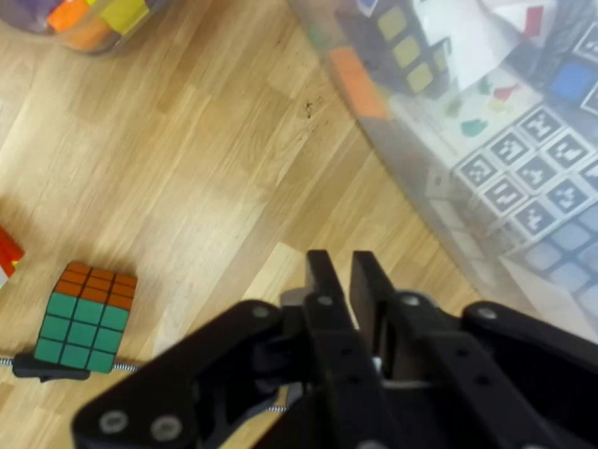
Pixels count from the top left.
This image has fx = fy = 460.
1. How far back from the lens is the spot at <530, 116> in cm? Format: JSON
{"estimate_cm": 23.5}
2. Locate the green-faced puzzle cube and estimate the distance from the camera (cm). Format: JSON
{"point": [81, 330], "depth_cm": 31.3}
